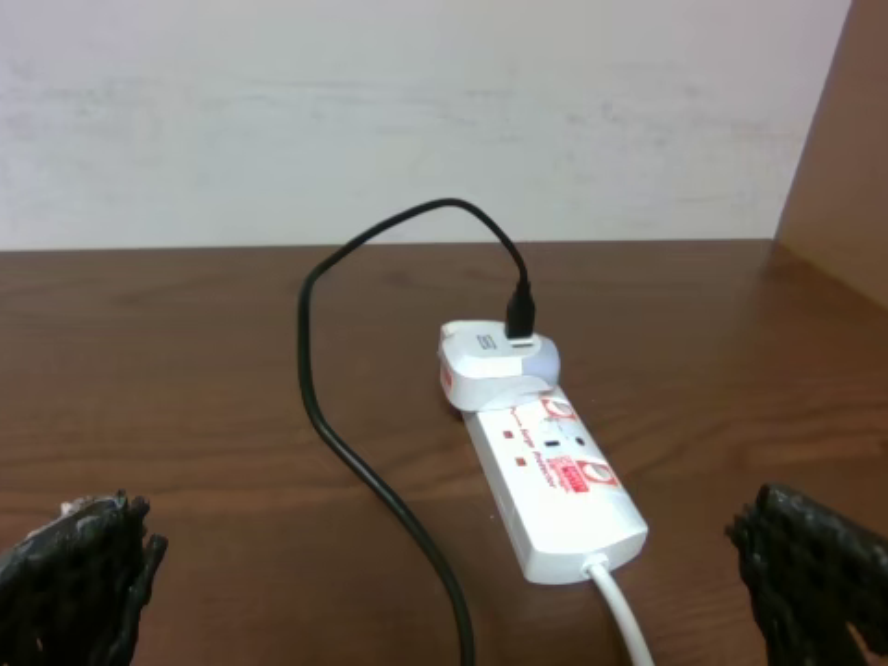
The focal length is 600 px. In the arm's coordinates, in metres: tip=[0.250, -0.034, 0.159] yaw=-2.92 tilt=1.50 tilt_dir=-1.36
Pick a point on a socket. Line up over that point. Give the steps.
Socket: pixel (555, 476)
Going straight down, the gripper lands: below the image
Gap right in the image ≈ 0.070 m
Gap up in the image ≈ 0.171 m
Image right, in the arm's axes = (cos(yaw), sin(yaw)) = (cos(-2.92), sin(-2.92)) = (-0.976, -0.220)
Image up, in the arm's axes = (-sin(yaw), cos(yaw)) = (0.220, -0.976)
Move = gap right × image right + gap up × image up = 0.070 × (-0.976, -0.220) + 0.171 × (0.220, -0.976) = (-0.031, -0.182) m
Goal = tip + move = (0.250, -0.034) + (-0.031, -0.182) = (0.219, -0.216) m
Distance to move = √((-0.031)² + (-0.182)²) = 0.185 m
Lined up to begin with (within 0.02 m)? 0.185 ≥ 0.02, so no
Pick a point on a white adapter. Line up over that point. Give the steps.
White adapter: pixel (489, 363)
Going straight down, the gripper lands: below the image
Gap right in the image ≈ 0.038 m
Gap up in the image ≈ 0.228 m
Image right, in the arm's axes = (cos(yaw), sin(yaw)) = (cos(-2.92), sin(-2.92)) = (-0.976, -0.220)
Image up, in the arm's axes = (-sin(yaw), cos(yaw)) = (0.220, -0.976)
Move = gap right × image right + gap up × image up = 0.038 × (-0.976, -0.220) + 0.228 × (0.220, -0.976) = (0.013, -0.231) m
Goal = tip + move = (0.250, -0.034) + (0.013, -0.231) = (0.263, -0.265) m
Distance to move = √(0.013² + (-0.231)²) = 0.231 m
Lined up to begin with (within 0.02 m)? 0.231 ≥ 0.02, so no
